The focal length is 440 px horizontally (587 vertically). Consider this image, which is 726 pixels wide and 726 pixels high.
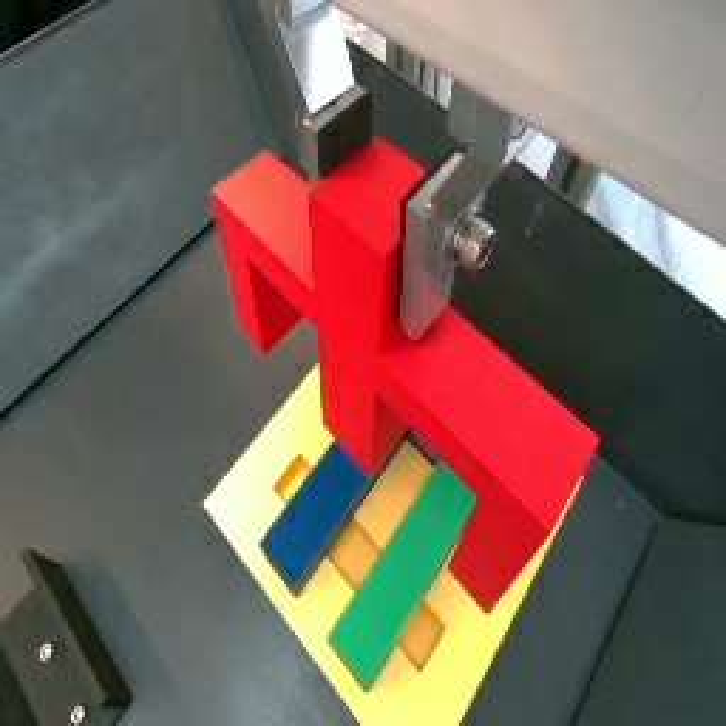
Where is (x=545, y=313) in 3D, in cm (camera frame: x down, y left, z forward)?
(-3.6, -18.4, 42.6)

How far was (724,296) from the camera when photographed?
1.341ft

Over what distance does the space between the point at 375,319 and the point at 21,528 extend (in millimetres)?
442

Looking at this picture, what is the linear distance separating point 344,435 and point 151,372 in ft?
1.154

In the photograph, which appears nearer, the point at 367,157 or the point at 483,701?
the point at 367,157

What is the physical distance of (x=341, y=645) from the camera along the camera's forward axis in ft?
0.997

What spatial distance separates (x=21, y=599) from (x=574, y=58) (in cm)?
49.2

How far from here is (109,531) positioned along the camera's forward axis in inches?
16.21

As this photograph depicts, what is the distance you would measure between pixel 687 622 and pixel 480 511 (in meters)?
0.319

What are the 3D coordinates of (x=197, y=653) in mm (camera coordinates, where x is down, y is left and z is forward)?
(186, 135, 374)

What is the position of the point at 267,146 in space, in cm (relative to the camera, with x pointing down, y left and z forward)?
(-21.4, 11.5, 58.2)

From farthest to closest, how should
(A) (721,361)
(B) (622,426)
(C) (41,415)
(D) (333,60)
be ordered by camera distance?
1. (C) (41,415)
2. (B) (622,426)
3. (A) (721,361)
4. (D) (333,60)

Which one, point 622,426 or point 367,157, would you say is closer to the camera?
point 367,157

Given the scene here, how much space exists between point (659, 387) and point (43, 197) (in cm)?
60.9

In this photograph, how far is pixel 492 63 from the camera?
0.072m

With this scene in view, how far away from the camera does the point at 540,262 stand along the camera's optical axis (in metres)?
0.408

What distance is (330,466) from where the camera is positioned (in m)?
0.352

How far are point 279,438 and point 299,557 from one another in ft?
0.296

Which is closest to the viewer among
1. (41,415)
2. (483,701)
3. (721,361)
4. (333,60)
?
(333,60)

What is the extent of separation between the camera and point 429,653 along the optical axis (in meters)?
0.349

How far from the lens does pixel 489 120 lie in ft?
0.330

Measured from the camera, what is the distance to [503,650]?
0.377m
